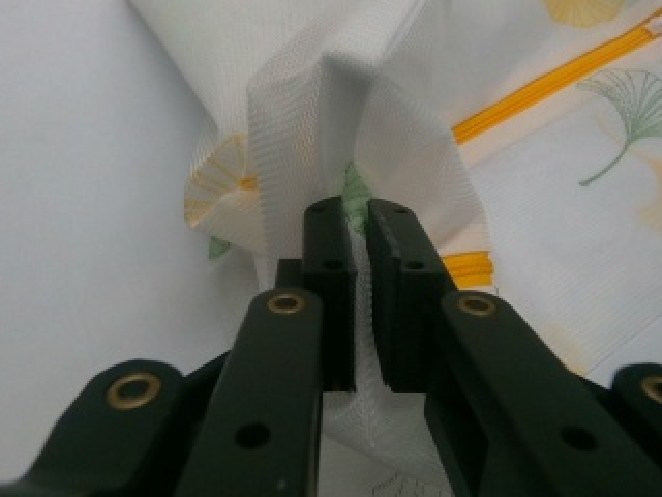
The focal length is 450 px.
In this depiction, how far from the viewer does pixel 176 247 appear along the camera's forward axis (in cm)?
16.0

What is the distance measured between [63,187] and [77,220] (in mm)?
18

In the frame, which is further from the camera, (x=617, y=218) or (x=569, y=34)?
(x=569, y=34)

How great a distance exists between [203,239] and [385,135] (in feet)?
0.241

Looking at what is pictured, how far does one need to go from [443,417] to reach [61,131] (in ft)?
0.627

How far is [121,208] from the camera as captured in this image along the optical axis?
16.9cm

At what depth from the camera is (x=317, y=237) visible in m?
0.097

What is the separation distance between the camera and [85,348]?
14.3 cm

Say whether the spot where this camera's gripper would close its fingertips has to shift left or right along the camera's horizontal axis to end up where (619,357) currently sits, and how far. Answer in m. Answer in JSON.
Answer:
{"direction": "right", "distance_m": 0.080}

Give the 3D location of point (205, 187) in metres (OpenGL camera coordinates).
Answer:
(-0.041, 0.020, -0.145)

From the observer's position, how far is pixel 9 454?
0.420ft

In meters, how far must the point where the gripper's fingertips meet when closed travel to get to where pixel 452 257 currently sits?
0.048

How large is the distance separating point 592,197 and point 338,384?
0.426 feet

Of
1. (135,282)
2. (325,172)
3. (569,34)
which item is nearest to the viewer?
(325,172)

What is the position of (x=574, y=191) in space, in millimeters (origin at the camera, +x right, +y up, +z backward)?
(90, 21, -167)

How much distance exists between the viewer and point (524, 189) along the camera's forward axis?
0.168 metres

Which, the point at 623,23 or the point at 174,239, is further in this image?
the point at 623,23

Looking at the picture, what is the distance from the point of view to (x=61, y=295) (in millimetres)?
152

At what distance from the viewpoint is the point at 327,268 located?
88 mm

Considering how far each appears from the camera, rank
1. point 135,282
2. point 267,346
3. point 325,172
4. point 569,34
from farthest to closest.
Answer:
point 569,34, point 135,282, point 325,172, point 267,346

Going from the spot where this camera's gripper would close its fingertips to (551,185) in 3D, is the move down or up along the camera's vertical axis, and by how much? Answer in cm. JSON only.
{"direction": "up", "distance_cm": 2.6}

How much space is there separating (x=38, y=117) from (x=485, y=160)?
0.620 feet

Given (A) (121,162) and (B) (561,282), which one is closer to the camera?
(B) (561,282)

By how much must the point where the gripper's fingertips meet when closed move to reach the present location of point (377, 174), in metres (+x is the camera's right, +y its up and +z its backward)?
(0.006, 0.025, -0.032)

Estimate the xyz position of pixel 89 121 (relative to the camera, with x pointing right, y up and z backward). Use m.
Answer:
(-0.103, 0.055, -0.190)

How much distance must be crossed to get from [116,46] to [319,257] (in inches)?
7.43

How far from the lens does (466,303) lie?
0.078m
